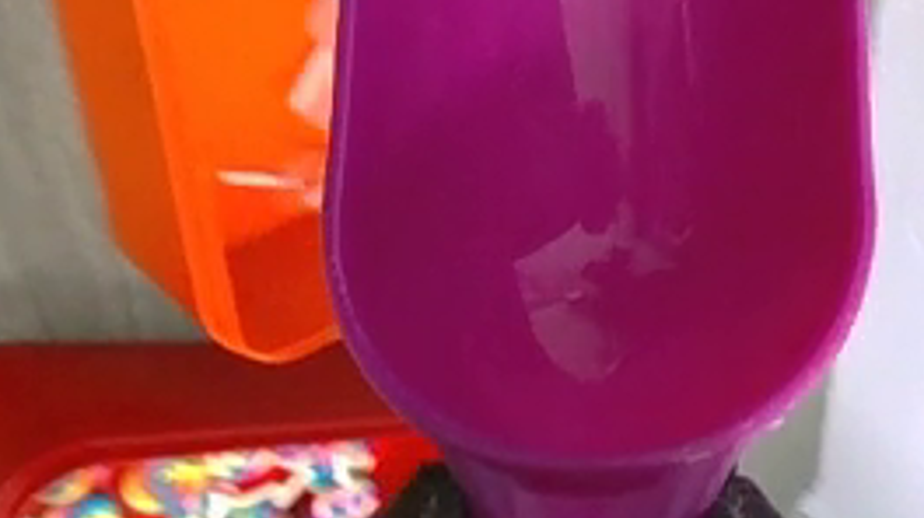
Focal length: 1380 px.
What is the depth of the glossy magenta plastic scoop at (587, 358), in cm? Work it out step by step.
True size: about 4.1 cm
Endpoints: (358, 358), (827, 358)
Apparent size = 827 - 358 = 469 px
Depth = focal length * true size / apparent size = 1380 * 4.1 / 469 = 12.1 cm
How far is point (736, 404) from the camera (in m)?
0.118
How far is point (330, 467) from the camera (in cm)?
48.7
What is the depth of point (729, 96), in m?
0.122
